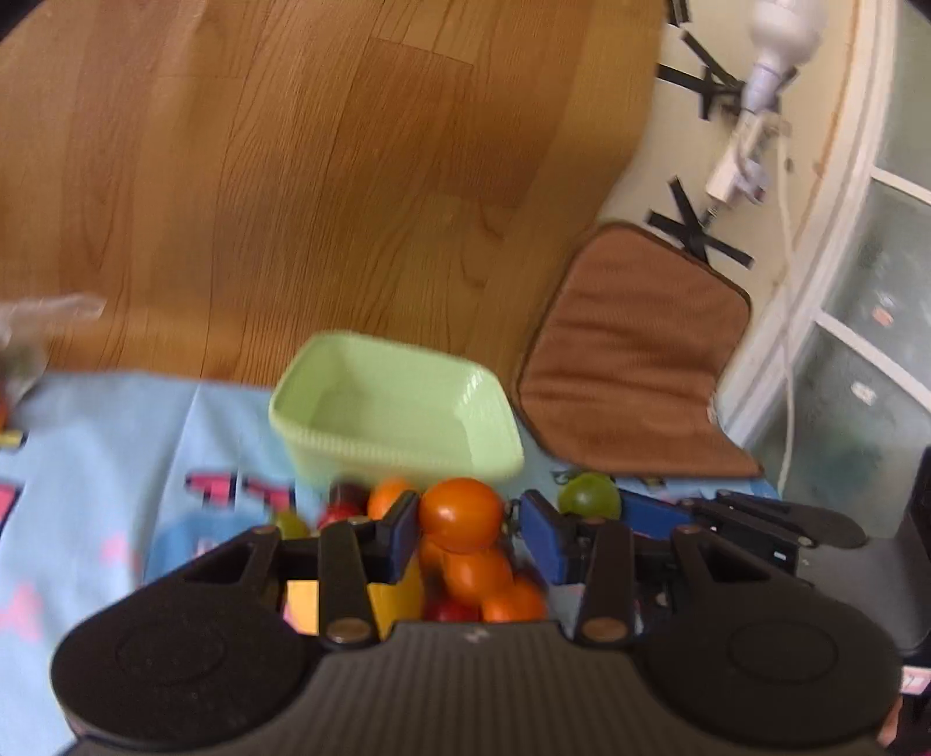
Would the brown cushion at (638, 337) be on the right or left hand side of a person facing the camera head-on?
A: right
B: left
B
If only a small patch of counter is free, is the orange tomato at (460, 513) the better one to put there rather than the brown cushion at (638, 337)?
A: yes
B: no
A
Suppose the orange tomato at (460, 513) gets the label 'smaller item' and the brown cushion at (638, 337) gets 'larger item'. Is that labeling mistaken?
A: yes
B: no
B
